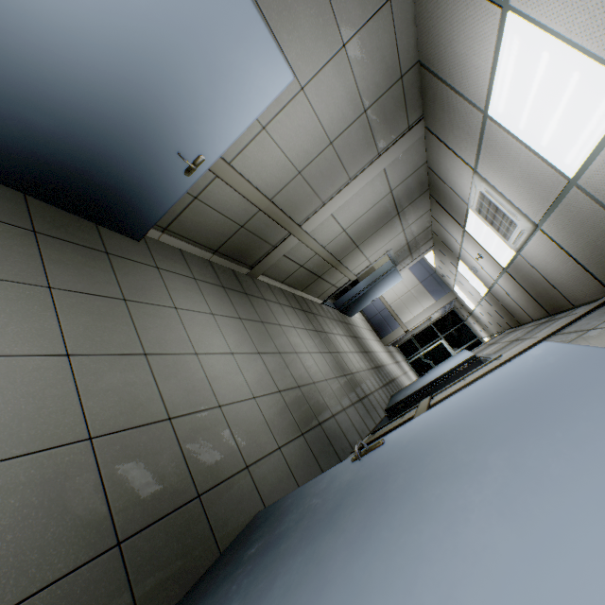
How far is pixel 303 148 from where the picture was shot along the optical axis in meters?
3.38

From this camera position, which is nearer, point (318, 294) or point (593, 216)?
point (593, 216)

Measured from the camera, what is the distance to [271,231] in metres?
4.29

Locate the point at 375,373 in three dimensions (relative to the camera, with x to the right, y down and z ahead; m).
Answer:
(1.87, 1.82, 7.73)

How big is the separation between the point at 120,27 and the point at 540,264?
4850mm

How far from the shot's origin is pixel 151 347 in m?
2.26

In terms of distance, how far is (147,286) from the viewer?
8.77ft

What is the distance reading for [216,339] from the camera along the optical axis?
2992mm

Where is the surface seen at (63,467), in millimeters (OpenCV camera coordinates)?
(-1087, 751, 1378)

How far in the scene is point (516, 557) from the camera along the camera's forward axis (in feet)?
1.66

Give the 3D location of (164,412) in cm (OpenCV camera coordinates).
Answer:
(-91, 72, 199)

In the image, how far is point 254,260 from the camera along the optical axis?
183 inches

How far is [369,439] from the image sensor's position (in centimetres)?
390

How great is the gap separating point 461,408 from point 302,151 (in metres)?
3.06

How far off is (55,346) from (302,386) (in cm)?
273

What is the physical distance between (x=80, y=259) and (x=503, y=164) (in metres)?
4.02

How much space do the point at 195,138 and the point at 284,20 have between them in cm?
109

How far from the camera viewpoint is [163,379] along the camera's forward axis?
215 cm

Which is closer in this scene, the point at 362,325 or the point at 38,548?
the point at 38,548

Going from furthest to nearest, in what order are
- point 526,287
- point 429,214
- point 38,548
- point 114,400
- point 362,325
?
point 362,325
point 429,214
point 526,287
point 114,400
point 38,548

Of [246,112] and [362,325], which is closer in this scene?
[246,112]

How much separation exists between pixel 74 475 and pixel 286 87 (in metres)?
3.15

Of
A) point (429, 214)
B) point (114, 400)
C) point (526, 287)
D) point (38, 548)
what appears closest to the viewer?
point (38, 548)
